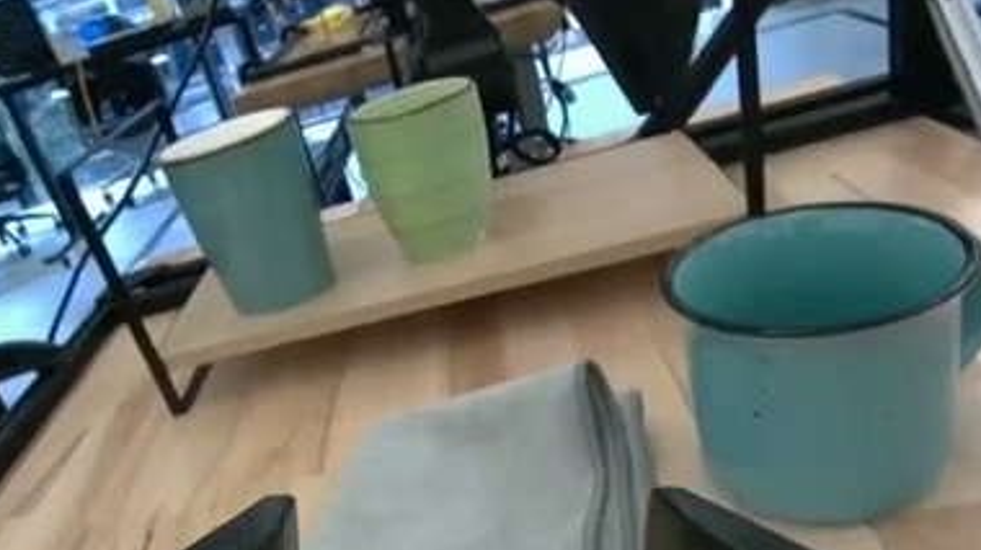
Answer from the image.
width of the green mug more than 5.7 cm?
yes
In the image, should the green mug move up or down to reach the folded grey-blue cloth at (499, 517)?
down
